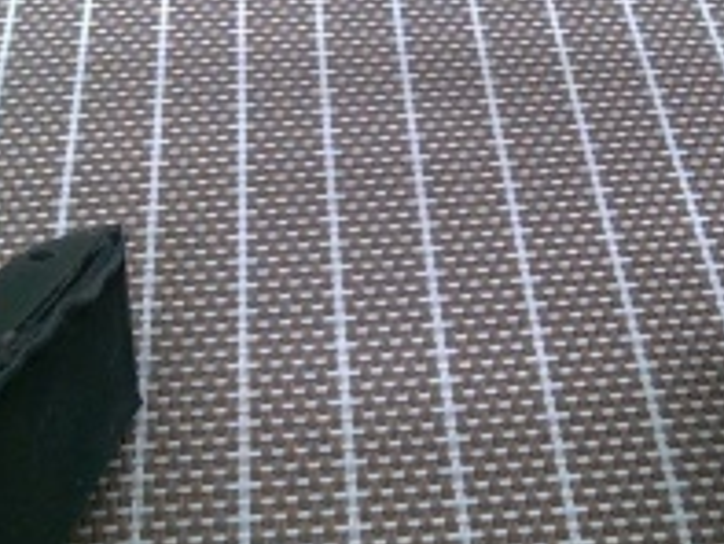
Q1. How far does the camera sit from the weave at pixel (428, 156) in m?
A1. 0.116

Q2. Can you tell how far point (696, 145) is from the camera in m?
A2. 0.116

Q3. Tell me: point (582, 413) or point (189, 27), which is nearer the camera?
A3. point (582, 413)

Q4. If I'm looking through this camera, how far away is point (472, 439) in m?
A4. 0.099

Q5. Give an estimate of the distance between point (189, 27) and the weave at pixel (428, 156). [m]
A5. 0.045

